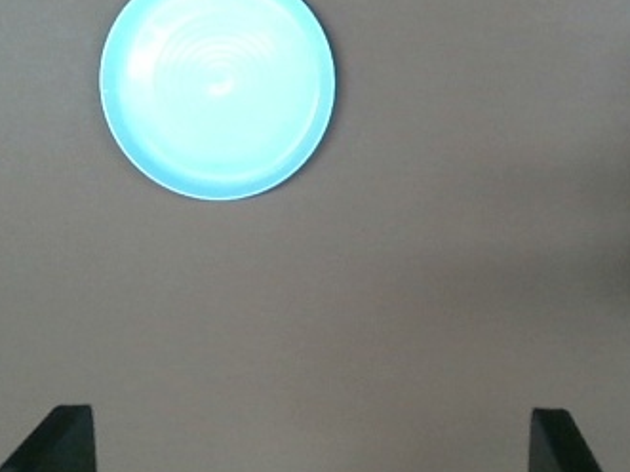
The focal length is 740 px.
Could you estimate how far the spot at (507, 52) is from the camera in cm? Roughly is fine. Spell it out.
fifty-eight centimetres
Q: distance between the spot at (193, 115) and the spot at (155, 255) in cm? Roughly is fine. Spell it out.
twelve centimetres
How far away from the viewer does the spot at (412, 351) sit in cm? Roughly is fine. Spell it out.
sixty-three centimetres
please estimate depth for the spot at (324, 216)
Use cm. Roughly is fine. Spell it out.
sixty-one centimetres
